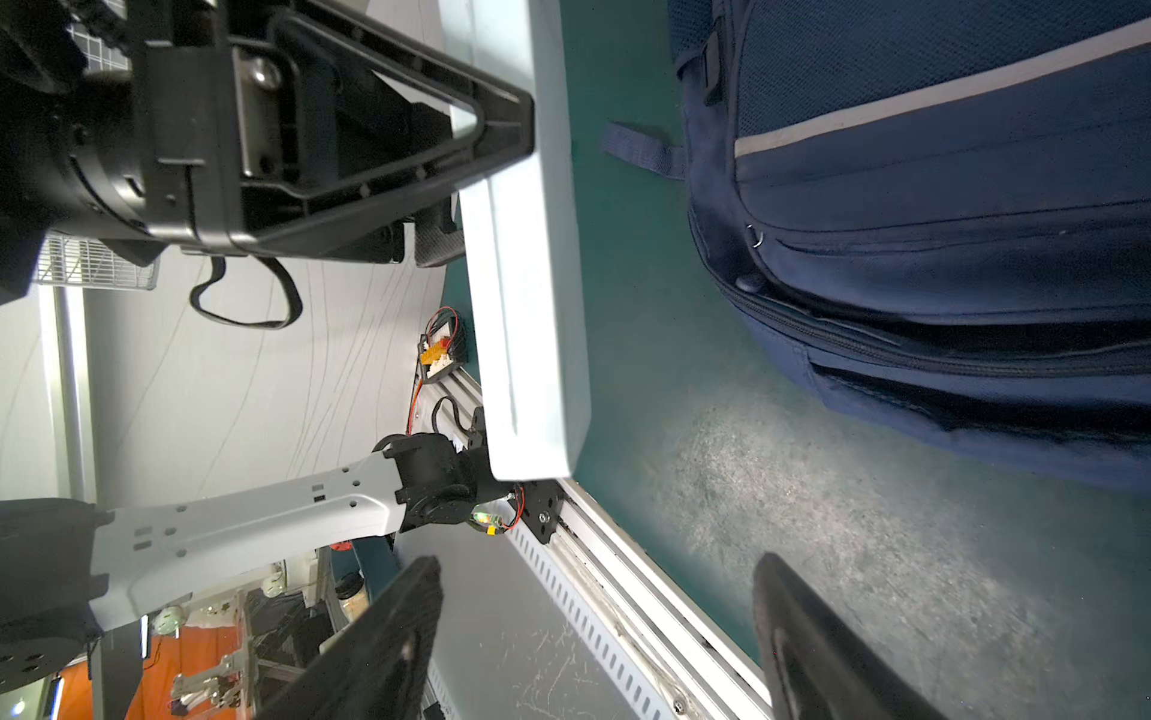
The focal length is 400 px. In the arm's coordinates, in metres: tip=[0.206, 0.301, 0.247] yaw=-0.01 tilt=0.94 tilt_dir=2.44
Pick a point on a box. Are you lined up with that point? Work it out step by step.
Box: pixel (529, 312)
Going straight down, the gripper lands at: (854, 451)
Error right in the picture ≈ -0.040 m
Error up in the picture ≈ 0.065 m
Picture right, in the arm's axes = (cos(yaw), sin(yaw)) = (cos(-0.01), sin(-0.01)) = (1.000, -0.010)
Picture up, in the arm's axes = (-sin(yaw), cos(yaw)) = (0.010, 1.000)
Move = error right × picture right + error up × picture up = -0.040 × (1.000, -0.010) + 0.065 × (0.010, 1.000) = (-0.039, 0.065) m
Target = tip + move = (0.206, 0.301) + (-0.039, 0.065) = (0.167, 0.366) m
Distance to move = √((-0.039)² + 0.065²) = 0.076 m
Lined up (within 0.02 m)? 0.076 ≥ 0.02, so no
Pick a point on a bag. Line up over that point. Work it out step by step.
Bag: pixel (934, 218)
Going straight down, the gripper lands at: (854, 451)
Error right in the picture ≈ 0.052 m
Error up in the picture ≈ 0.109 m
Picture right, in the arm's axes = (cos(yaw), sin(yaw)) = (cos(-0.01), sin(-0.01)) = (1.000, -0.010)
Picture up, in the arm's axes = (-sin(yaw), cos(yaw)) = (0.010, 1.000)
Move = error right × picture right + error up × picture up = 0.052 × (1.000, -0.010) + 0.109 × (0.010, 1.000) = (0.053, 0.108) m
Target = tip + move = (0.206, 0.301) + (0.053, 0.108) = (0.259, 0.409) m
Distance to move = √(0.053² + 0.108²) = 0.120 m
Already lined up (within 0.02 m)? 0.120 ≥ 0.02, so no
